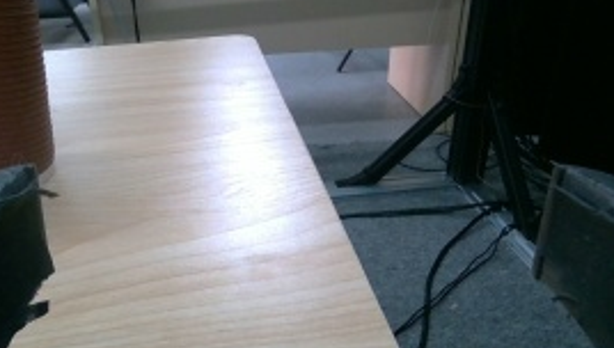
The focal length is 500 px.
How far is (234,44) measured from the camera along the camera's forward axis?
1.678 ft

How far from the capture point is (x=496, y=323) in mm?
1072

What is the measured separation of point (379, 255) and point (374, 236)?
71 millimetres

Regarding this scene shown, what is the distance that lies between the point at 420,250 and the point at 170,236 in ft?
3.664

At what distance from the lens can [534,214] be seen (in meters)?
1.246

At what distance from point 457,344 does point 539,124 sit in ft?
2.189

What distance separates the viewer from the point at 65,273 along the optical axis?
0.198 meters

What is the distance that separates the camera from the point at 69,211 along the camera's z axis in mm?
238

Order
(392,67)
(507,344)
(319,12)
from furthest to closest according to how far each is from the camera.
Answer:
(392,67) > (319,12) > (507,344)

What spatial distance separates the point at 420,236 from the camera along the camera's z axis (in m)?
1.323

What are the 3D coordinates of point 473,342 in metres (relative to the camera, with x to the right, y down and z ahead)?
(0.319, 0.327, 1.027)

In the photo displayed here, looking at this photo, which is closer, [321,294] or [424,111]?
[321,294]

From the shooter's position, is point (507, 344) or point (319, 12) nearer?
point (507, 344)

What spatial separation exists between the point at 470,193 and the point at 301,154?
1289 mm

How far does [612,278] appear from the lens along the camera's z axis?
0.079 meters

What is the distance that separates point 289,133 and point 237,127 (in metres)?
0.037

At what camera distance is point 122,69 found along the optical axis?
439 millimetres

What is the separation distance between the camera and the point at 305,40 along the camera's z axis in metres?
1.635

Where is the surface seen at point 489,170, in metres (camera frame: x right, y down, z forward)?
(0.524, -0.012, 1.524)

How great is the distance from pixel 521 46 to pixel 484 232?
0.483m

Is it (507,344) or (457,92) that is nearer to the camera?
(507,344)

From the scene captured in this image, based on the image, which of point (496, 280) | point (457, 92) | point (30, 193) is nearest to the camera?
point (30, 193)

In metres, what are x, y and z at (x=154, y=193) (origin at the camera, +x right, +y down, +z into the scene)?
(-0.080, 0.010, 0.253)
